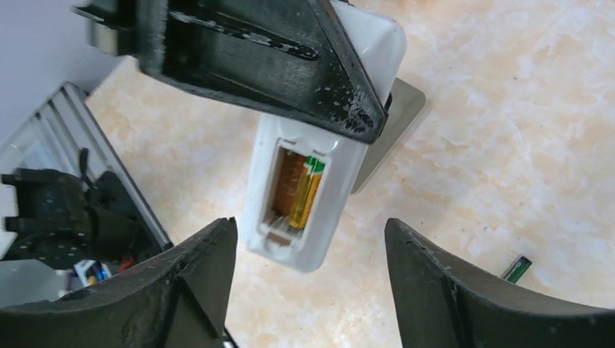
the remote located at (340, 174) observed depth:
15 centimeters
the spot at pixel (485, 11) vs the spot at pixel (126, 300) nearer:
the spot at pixel (126, 300)
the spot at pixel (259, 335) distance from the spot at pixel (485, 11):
42 centimeters
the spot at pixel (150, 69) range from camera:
12 centimeters
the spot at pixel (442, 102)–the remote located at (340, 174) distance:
26 centimeters
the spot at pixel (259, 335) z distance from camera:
37 centimeters
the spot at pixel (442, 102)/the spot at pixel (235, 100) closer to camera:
the spot at pixel (235, 100)
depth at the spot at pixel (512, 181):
33 centimeters
